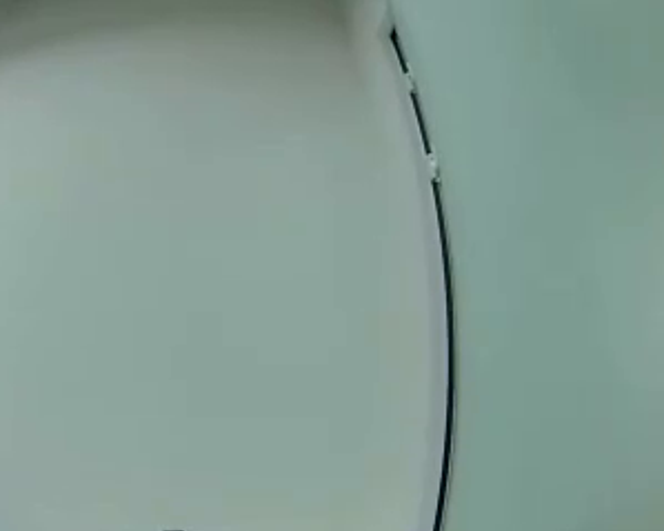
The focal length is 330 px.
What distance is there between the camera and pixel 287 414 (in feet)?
2.601

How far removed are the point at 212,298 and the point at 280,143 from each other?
0.534m

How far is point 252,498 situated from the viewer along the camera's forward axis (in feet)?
2.288

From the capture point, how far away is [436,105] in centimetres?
100.2

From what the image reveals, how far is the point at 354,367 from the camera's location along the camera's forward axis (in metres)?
0.873

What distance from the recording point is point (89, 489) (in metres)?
0.582

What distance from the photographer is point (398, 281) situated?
982 millimetres

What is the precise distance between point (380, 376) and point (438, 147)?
62.2 cm

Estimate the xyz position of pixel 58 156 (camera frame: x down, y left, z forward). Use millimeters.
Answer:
(-444, 853, 915)

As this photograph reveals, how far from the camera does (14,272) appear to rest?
0.741 meters

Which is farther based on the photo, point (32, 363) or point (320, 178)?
point (320, 178)

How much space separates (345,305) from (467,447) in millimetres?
449

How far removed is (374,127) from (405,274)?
500 millimetres

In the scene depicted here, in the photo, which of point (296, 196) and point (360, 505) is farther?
point (296, 196)

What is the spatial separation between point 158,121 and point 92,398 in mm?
914

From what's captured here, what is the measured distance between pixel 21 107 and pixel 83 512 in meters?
1.519

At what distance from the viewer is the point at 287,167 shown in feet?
3.439

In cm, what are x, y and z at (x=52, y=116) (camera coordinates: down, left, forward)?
(-63.8, 92.7, 97.1)

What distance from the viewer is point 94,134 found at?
3.181ft

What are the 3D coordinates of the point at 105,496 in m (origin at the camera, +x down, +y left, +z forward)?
(0.592, 0.560, 0.590)
